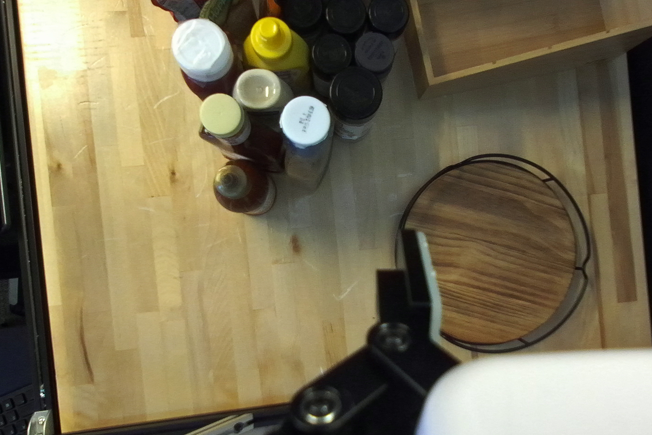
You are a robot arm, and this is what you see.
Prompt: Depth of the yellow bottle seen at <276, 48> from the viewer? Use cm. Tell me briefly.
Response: 47.6 centimetres.

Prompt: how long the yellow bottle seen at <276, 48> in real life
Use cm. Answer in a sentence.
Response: That's around 7.1 centimetres.

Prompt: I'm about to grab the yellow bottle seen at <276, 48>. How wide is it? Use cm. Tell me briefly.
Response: Somewhere near 4.4 centimetres.

